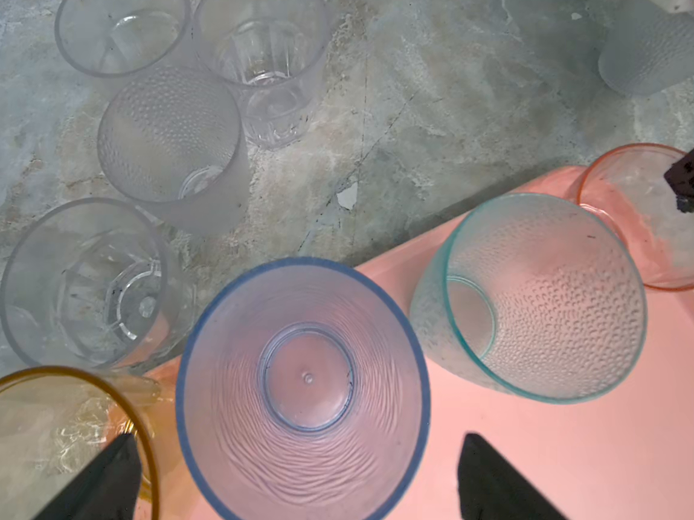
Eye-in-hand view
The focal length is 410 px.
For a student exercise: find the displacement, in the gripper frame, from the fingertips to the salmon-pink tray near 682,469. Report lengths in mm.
Roughly 230 mm to the right, 148 mm down and 89 mm forward.
